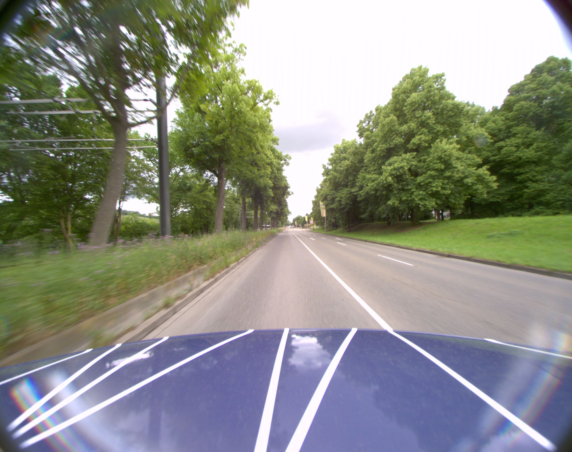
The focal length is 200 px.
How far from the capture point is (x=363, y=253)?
39.6 feet

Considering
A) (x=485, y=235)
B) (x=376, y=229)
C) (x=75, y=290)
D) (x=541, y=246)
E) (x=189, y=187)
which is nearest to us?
(x=75, y=290)

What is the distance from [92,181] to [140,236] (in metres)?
11.9

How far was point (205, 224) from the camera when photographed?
144ft

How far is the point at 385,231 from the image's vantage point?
2642 cm

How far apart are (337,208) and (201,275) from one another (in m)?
36.9

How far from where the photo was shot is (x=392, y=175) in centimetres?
1851

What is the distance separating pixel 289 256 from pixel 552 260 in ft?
33.7

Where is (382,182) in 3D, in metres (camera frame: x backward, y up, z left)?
(-18.80, 4.29, -8.90)

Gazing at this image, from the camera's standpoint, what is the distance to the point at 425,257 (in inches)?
426

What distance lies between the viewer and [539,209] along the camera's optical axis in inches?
838

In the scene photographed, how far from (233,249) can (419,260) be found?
907 cm

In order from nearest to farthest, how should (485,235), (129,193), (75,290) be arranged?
(75,290) < (485,235) < (129,193)

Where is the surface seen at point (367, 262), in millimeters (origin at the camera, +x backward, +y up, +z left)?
(-9113, -1543, -3636)

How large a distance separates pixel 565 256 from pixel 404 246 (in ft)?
22.6

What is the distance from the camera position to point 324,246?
16.2 m

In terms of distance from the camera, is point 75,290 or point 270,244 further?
point 270,244

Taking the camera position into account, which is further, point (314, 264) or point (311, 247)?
point (311, 247)

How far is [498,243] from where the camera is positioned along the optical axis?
1105cm

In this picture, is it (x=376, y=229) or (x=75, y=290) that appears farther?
(x=376, y=229)

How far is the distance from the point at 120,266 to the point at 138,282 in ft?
1.51

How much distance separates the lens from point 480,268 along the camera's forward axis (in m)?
8.01

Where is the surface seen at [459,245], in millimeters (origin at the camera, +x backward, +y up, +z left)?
(-12190, -1051, -10446)
